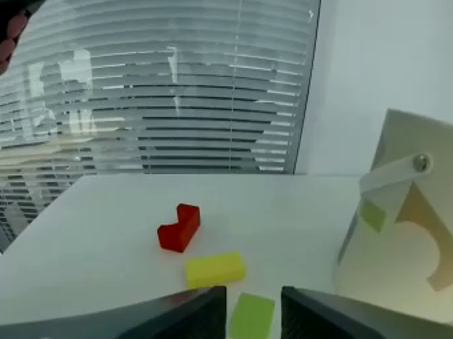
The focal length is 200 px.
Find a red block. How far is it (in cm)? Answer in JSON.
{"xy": [175, 237], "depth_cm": 22.1}
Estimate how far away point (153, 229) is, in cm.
26.3
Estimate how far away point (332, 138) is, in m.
0.451
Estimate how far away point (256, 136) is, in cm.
45.8
